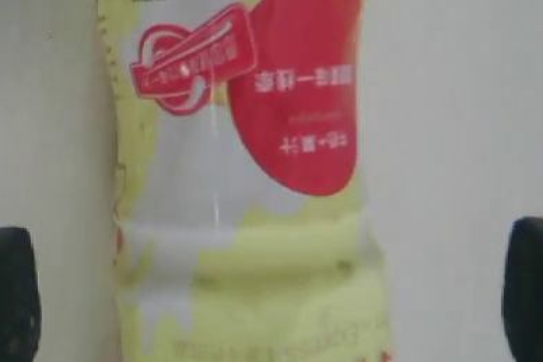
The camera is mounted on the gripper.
<question>how should the end effector move to reach the bottle @ column 244, row 193, relative to itself
A rough figure will do. Don't use digits.</question>
<answer>left: zero centimetres / up: one centimetre / forward: two centimetres</answer>
